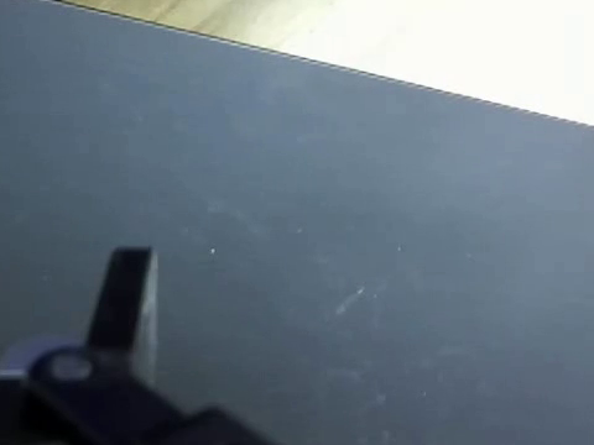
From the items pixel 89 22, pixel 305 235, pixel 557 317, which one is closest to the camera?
pixel 89 22

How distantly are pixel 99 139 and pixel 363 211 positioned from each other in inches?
6.85

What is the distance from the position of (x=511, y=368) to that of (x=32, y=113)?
354 millimetres

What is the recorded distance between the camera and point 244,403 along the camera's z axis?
0.59 metres

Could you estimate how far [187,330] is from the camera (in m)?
0.57

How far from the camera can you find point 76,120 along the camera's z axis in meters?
0.55

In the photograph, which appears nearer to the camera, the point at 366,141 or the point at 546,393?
the point at 366,141

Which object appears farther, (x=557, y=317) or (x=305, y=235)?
(x=557, y=317)

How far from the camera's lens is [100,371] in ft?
0.38

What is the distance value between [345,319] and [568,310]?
15.3cm

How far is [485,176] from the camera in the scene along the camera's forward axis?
1.983 feet

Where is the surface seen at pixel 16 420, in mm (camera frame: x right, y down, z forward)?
(-35, 25, 112)

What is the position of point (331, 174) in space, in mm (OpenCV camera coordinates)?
(21, -31, 582)

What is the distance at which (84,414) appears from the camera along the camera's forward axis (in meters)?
0.11

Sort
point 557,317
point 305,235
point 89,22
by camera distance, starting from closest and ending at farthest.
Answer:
point 89,22, point 305,235, point 557,317

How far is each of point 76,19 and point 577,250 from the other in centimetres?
36.0

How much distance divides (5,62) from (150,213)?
127mm

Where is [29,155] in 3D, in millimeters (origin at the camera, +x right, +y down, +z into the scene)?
(-163, -41, 542)

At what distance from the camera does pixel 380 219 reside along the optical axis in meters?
0.59

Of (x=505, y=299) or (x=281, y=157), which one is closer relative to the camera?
(x=281, y=157)

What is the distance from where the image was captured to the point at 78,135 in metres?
0.55

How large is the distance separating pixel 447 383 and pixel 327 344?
86 mm

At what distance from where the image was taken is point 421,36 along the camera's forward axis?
1.43 m
